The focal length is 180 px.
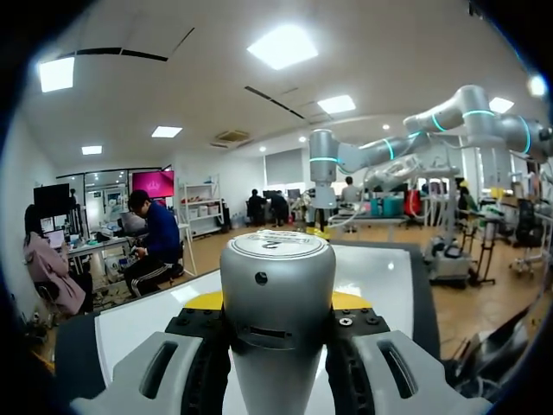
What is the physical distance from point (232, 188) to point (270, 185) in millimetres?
1262

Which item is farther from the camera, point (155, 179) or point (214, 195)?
point (214, 195)

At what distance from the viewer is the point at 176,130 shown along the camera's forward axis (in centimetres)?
317.6

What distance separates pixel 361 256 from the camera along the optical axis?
2.031ft

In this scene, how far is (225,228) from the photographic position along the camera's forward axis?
17.220 ft

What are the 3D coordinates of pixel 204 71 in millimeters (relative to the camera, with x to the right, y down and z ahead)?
(-963, -1793, 1625)

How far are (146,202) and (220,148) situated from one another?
4410mm

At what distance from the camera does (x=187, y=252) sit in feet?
11.69

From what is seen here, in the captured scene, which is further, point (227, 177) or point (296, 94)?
point (227, 177)

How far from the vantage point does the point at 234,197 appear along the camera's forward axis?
223.22 inches

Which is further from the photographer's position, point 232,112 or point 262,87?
point 232,112

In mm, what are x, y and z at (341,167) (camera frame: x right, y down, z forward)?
(221, -170, 628)

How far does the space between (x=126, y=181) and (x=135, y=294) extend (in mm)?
4906

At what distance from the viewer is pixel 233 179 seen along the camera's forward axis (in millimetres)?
5656

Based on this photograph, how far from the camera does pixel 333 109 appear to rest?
3.08m

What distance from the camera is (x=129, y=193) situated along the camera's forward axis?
414.7 centimetres

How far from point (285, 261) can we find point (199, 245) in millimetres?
4268
